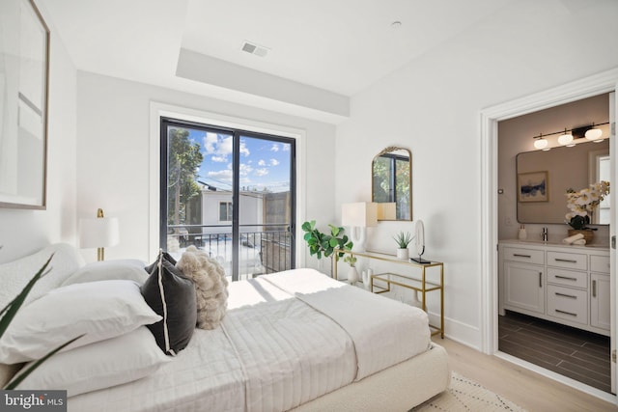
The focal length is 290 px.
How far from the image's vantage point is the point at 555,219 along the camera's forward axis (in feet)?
10.7

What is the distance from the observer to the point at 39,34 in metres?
1.64

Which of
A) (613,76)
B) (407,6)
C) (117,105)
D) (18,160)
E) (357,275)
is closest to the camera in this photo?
(18,160)

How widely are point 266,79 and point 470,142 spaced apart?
7.57 feet

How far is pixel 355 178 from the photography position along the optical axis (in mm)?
3949

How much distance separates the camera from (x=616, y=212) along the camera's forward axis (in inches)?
72.5

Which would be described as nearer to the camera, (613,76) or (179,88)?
(613,76)

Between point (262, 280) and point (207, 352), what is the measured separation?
124 centimetres

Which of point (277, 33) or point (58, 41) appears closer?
point (58, 41)

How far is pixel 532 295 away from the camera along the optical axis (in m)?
3.08

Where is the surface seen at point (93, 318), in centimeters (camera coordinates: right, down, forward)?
(-78, 41, 104)

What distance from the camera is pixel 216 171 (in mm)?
3549

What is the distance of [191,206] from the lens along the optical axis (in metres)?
3.37

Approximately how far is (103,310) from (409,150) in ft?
9.83

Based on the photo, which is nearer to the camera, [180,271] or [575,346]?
[180,271]

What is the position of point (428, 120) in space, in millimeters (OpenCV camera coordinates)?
(1239, -893, 2971)

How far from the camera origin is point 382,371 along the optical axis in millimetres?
1588

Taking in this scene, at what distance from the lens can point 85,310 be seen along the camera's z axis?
3.42ft

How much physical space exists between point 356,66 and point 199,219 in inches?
101

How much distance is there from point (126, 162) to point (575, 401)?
4.05 meters

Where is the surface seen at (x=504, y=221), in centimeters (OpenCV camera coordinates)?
(252, 20, 369)

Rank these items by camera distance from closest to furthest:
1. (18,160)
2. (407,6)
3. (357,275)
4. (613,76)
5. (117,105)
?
(18,160) → (613,76) → (407,6) → (117,105) → (357,275)

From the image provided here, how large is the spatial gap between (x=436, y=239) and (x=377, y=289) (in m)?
1.04
